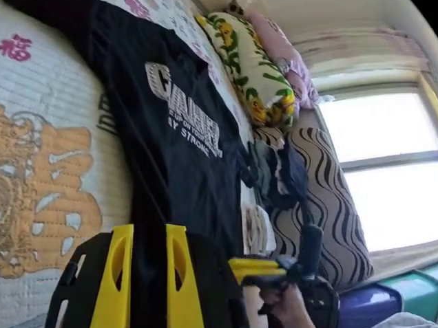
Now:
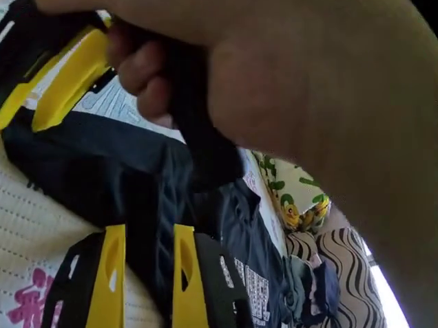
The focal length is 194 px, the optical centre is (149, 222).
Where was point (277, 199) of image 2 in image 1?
[242, 94]
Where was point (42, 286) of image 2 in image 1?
[4, 51]
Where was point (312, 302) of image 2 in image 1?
[278, 180]
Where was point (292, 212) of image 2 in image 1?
[257, 105]
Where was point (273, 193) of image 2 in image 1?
[238, 89]
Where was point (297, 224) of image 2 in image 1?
[264, 120]
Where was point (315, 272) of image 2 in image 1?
[279, 153]
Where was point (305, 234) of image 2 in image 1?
[273, 129]
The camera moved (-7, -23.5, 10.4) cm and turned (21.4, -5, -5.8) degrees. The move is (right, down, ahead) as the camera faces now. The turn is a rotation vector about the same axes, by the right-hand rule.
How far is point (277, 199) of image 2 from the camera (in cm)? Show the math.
Same point in image 1: (242, 94)
Lens distortion: too large to triangulate
Depth by eye ≈ 122.6 cm
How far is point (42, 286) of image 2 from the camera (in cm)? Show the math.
Same point in image 1: (4, 51)
Lens distortion: too large to triangulate
Depth by eye ≈ 14.5 cm
